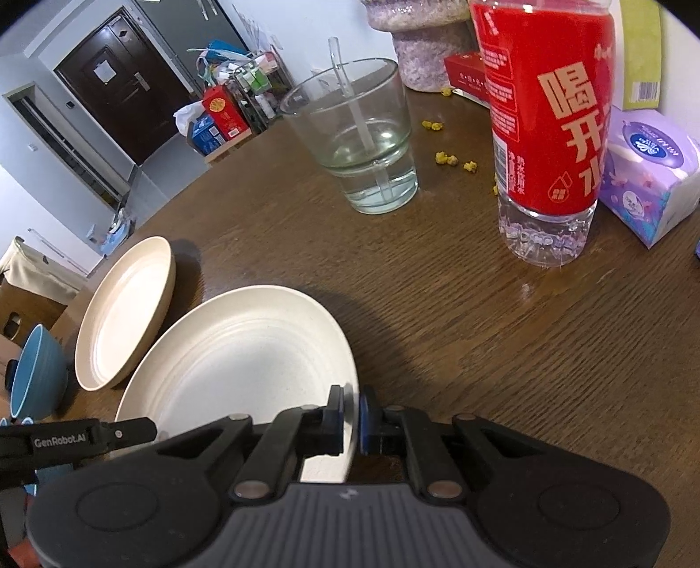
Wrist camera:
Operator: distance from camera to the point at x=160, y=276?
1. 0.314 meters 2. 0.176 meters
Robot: 1.
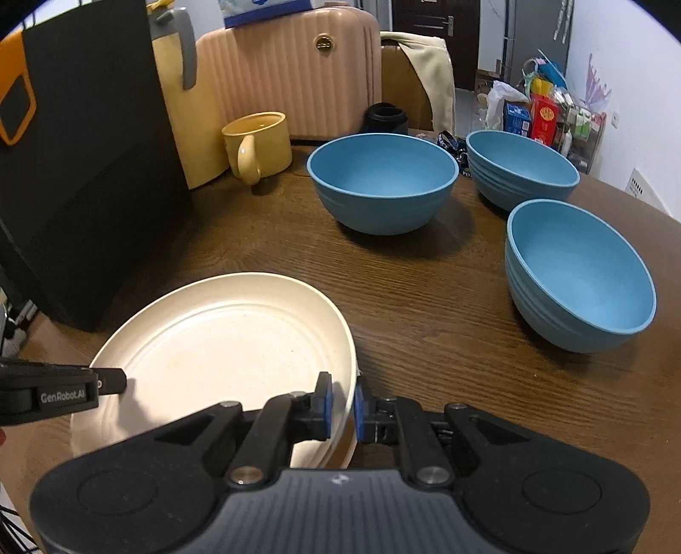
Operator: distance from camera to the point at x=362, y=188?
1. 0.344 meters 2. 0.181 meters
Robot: 1.
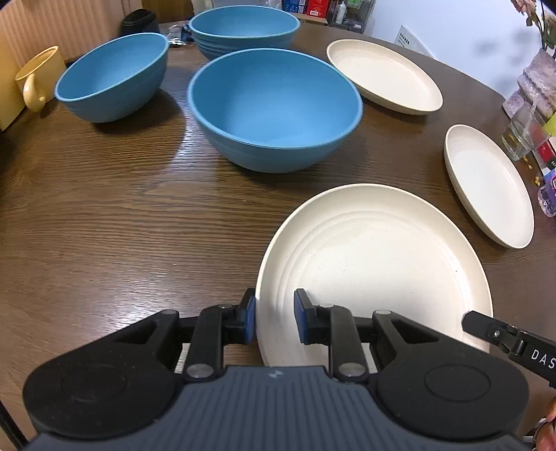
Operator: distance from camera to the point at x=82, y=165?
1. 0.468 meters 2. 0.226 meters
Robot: 2.
